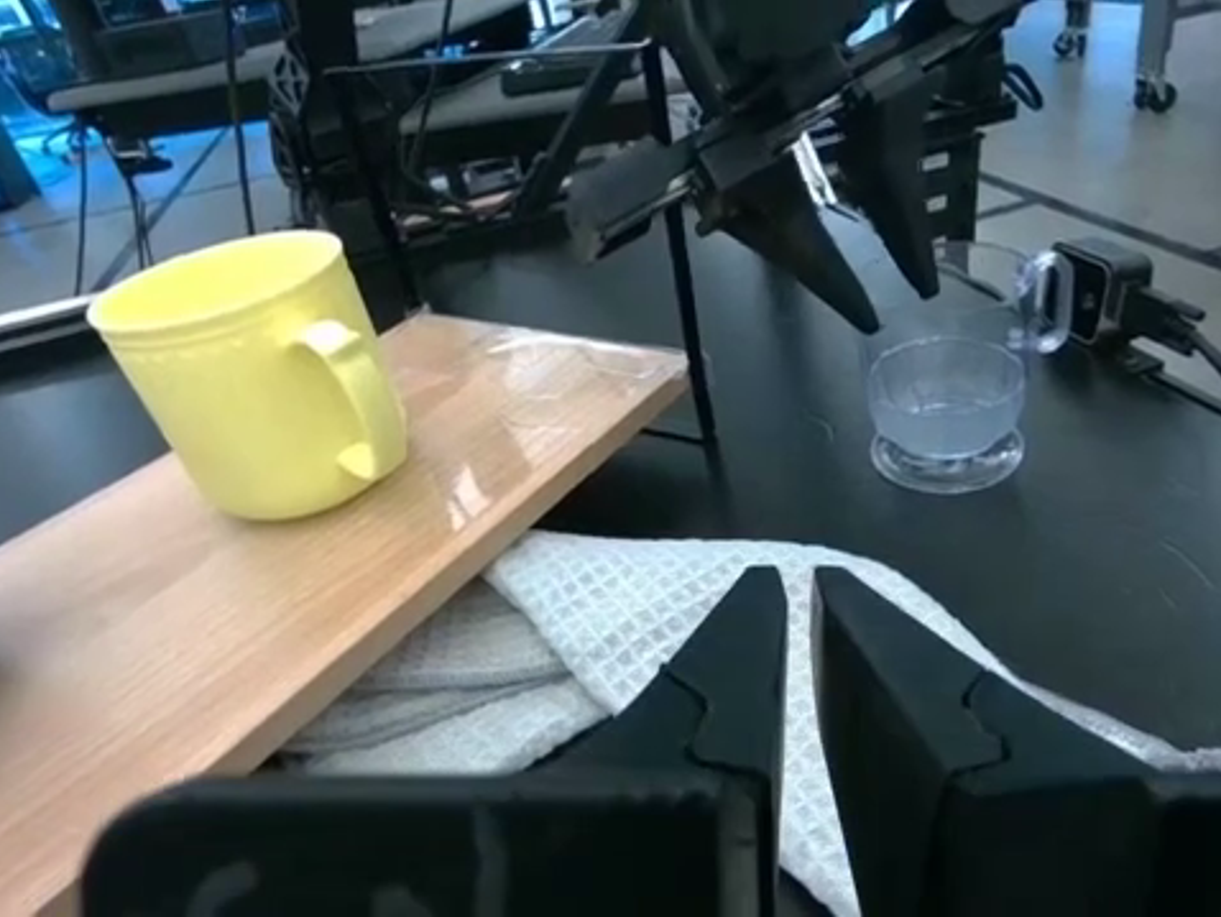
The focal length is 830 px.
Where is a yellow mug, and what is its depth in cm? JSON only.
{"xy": [236, 330], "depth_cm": 26.0}
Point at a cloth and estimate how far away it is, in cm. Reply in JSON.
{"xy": [616, 598], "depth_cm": 28.8}
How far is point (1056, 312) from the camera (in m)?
0.430
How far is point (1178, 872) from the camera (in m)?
0.036
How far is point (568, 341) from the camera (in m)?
0.418
